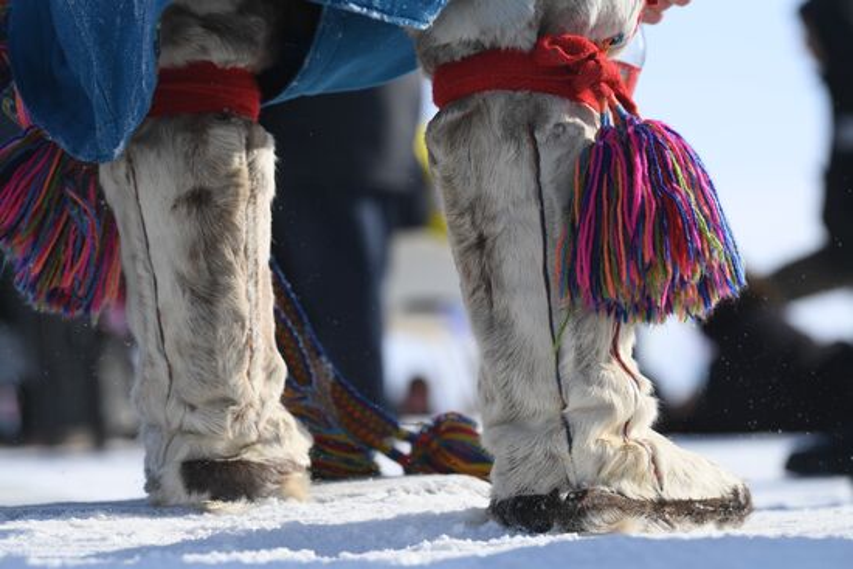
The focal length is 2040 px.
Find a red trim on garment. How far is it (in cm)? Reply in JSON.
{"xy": [537, 73], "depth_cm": 208.8}
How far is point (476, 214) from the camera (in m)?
2.102
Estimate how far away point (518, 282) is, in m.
2.074
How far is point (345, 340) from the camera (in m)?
3.085
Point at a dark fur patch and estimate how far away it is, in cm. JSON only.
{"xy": [616, 512], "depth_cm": 202.4}
